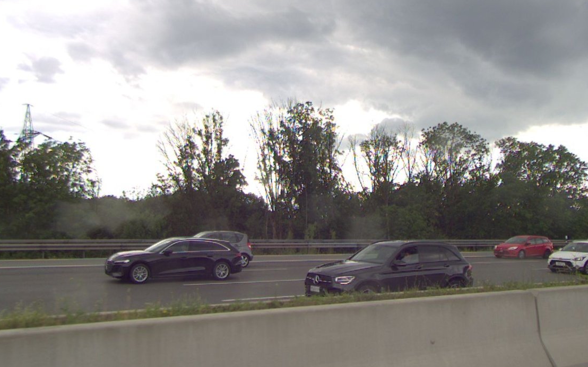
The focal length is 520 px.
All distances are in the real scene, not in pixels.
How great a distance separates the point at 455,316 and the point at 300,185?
71.7 m

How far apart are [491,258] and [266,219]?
46.1 meters

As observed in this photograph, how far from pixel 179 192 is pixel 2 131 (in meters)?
20.6

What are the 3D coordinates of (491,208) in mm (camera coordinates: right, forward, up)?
(29947, 80446, -3774)

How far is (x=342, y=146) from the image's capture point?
80.1 metres

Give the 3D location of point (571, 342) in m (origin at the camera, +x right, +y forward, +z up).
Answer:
(2.95, 5.57, -1.63)

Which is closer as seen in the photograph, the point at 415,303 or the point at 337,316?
the point at 337,316

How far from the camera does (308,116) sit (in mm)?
67859

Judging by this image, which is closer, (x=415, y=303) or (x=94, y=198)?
(x=415, y=303)

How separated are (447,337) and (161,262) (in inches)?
549

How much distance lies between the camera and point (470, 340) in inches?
189

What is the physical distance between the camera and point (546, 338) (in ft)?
17.6

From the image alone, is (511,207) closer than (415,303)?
No

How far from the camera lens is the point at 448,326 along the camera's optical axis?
4.71 metres

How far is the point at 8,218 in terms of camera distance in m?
54.0

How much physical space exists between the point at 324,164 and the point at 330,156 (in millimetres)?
1565

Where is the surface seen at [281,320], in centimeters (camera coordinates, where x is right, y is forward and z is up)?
(-10, 380, -97)

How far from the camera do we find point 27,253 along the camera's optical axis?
24636 mm

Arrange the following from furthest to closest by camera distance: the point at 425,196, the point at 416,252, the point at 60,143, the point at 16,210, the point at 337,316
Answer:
the point at 425,196 > the point at 60,143 > the point at 16,210 > the point at 416,252 > the point at 337,316

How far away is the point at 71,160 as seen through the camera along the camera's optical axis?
6649cm

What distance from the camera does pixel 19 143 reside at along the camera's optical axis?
56631 mm

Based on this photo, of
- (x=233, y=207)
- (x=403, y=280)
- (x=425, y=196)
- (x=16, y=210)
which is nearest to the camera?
(x=403, y=280)

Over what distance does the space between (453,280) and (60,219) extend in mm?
55848
